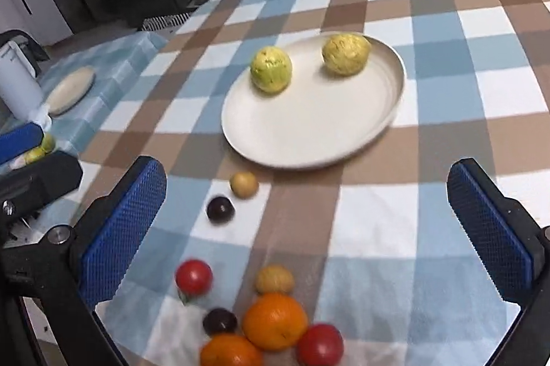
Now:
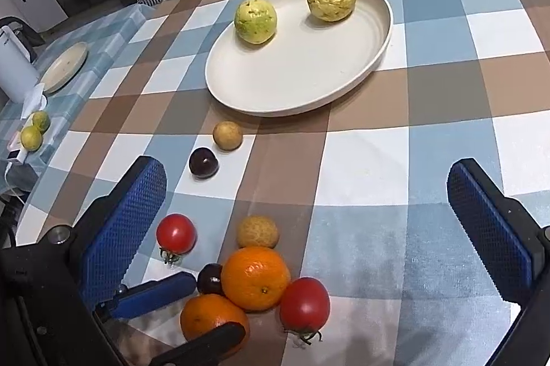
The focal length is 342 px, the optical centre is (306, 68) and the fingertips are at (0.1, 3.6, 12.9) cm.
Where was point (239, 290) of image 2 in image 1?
[260, 333]
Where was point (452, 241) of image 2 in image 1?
[455, 291]
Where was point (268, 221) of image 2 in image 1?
[285, 271]
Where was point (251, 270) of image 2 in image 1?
[272, 316]
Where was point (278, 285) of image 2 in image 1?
[297, 330]
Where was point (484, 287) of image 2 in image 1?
[482, 331]
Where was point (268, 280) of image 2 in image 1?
[288, 325]
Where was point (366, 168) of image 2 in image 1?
[377, 222]
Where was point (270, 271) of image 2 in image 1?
[290, 318]
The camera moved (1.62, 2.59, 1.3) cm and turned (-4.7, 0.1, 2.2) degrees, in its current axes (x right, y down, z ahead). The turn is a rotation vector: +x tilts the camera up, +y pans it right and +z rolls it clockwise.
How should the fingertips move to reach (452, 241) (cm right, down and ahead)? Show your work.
In image 1: (455, 291)
Lens distortion: too large to triangulate
Estimated depth ≈ 18.6 cm
Right of the camera ≈ 9.4 cm
Down from the camera ≈ 11.3 cm
From the fingertips = (right, down, depth) - fingertips = (9.4, 11.3, 18.6) - (0.1, 3.6, 12.9) = (9.3, 7.7, 5.7) cm
If I closed now, would that point be between the fingertips? no
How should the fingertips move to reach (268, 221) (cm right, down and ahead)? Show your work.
In image 1: (285, 271)
Lens distortion: too large to triangulate
Estimated depth ≈ 22.0 cm
Right of the camera ≈ -2.7 cm
Down from the camera ≈ 10.7 cm
From the fingertips = (right, down, depth) - fingertips = (-2.7, 10.7, 22.0) - (0.1, 3.6, 12.9) = (-2.8, 7.1, 9.1) cm
If I closed now, would that point be between the fingertips? no
